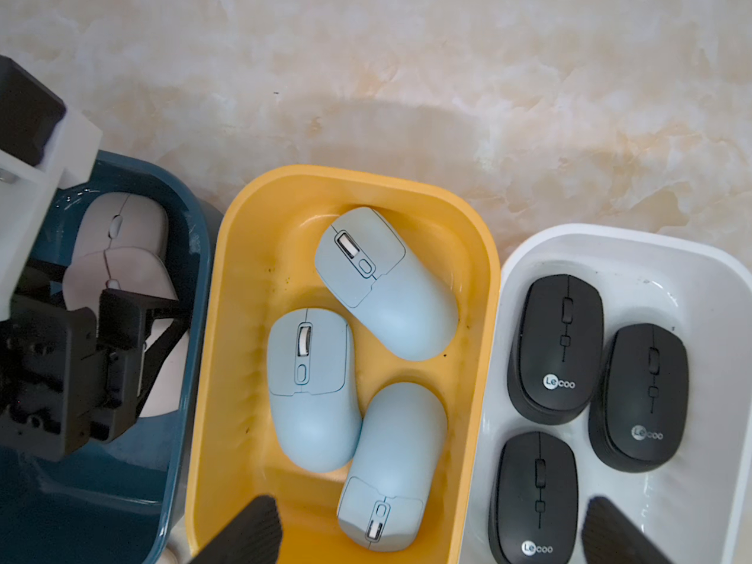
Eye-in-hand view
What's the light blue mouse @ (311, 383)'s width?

About 2.2 in

